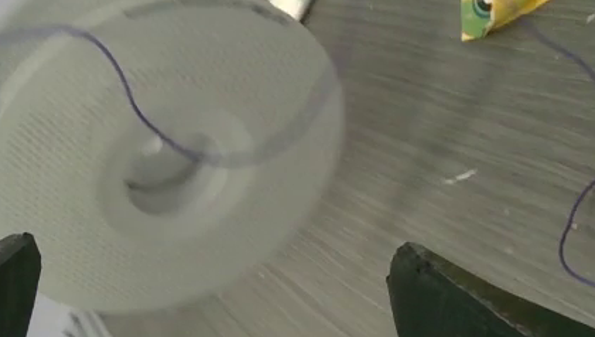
- What's the depth of the point at (24,288) in this frame (m)? Tell me briefly.
- Somewhere near 0.135 m.
- please estimate depth for the point at (163,276)
I need it in m. Tell me briefly.
- It's about 0.340 m away.
- Distance from the point at (183,241) to the point at (240,300) (m)? Tell me briefly.
- About 0.273 m.
- Can you measure the point at (24,288) to the point at (93,169) (m)? Tell me briefly.
- About 0.151 m, straight-line.
